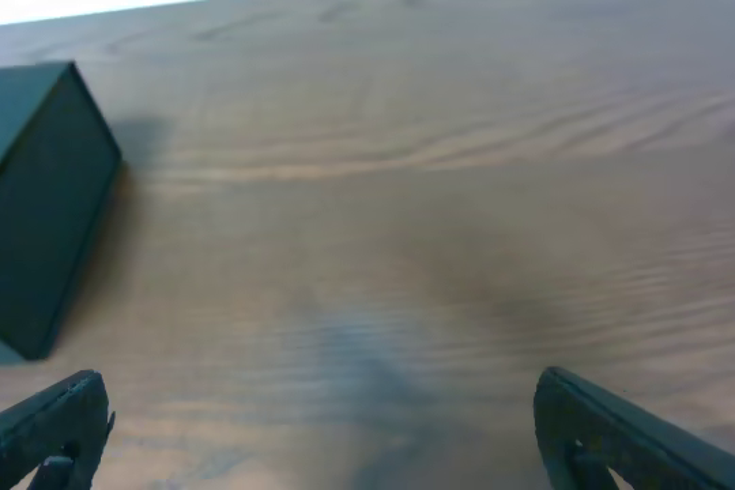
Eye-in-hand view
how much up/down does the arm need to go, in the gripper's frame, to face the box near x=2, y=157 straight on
up by 18 millimeters
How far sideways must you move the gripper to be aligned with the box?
left by 161 millimeters
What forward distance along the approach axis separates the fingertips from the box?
150 millimeters
